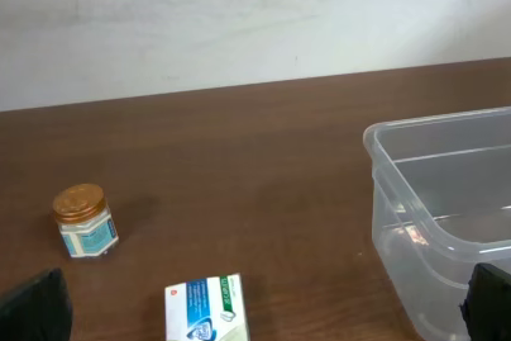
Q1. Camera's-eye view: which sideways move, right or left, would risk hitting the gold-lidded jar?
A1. Left.

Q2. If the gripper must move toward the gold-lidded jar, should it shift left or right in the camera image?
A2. Left.

